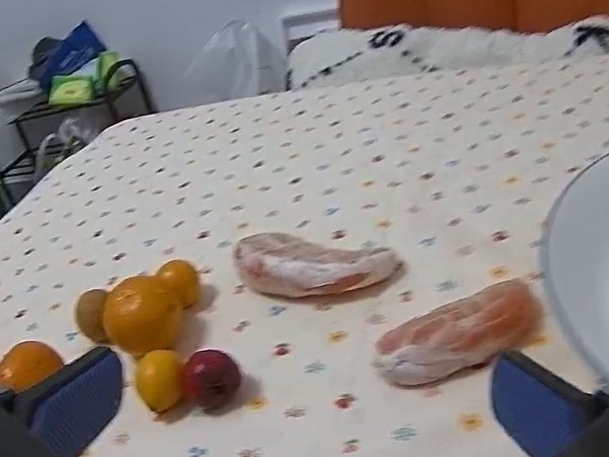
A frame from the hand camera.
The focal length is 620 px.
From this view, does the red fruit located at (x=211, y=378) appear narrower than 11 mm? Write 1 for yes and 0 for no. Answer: 0
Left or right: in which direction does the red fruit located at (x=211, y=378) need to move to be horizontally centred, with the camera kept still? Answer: right
